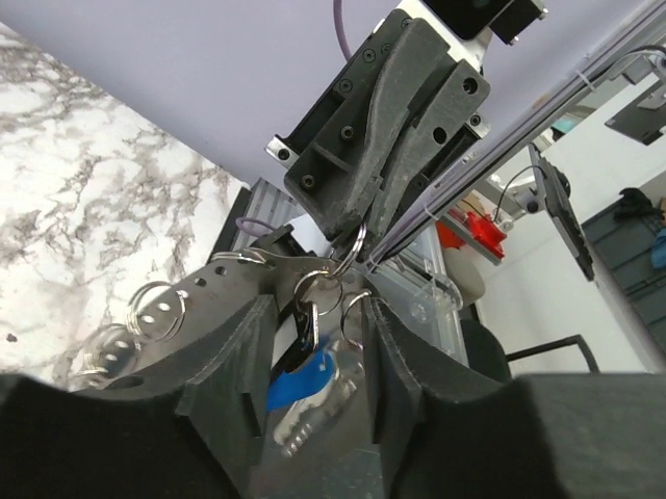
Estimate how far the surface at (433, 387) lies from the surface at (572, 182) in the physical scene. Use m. Roughly 3.379 m
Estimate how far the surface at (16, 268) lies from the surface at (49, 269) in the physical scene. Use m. Roughly 0.030 m
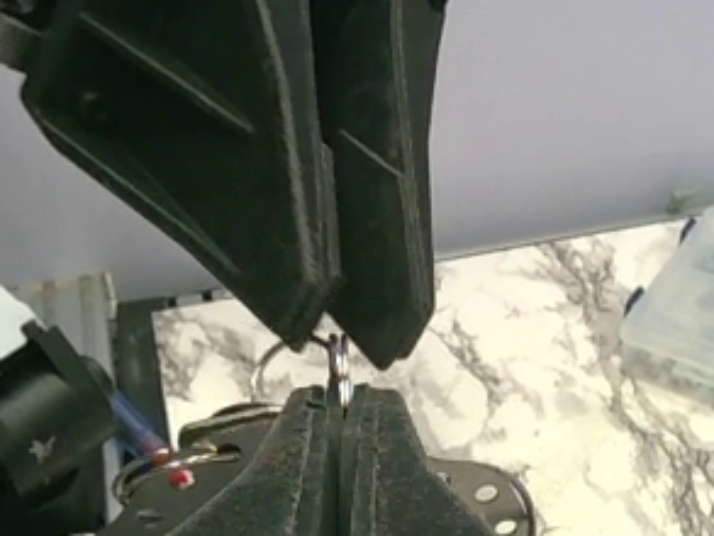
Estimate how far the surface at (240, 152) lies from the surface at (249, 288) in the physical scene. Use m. Roughly 0.025 m
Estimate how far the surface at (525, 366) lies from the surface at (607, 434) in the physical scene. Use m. Roughly 0.087 m
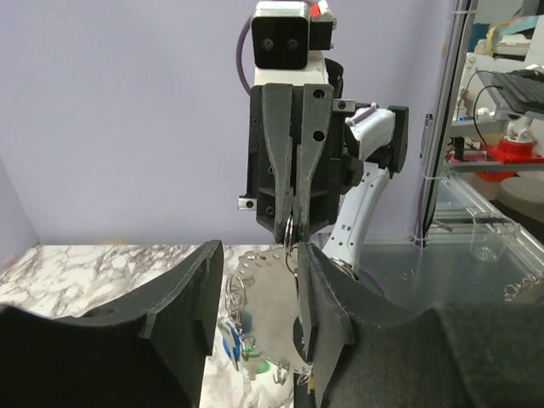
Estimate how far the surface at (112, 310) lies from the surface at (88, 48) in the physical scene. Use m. Roughly 0.797 m
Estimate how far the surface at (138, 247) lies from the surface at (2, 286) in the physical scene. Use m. Roughly 0.302 m
